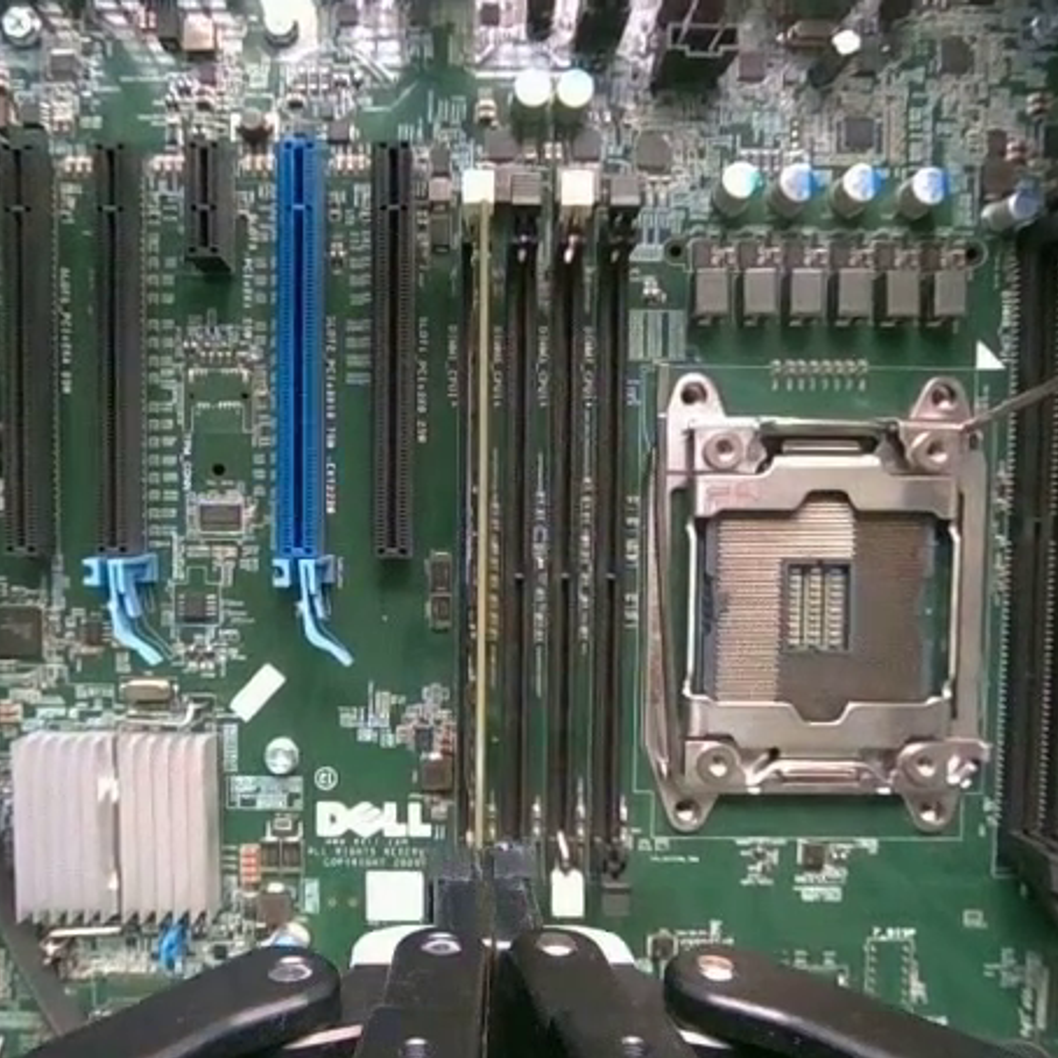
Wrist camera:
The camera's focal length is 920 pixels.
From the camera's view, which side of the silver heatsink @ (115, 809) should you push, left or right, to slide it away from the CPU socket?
right
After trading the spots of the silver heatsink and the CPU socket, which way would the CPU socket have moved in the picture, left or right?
left
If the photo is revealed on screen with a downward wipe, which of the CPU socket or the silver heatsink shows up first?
the CPU socket
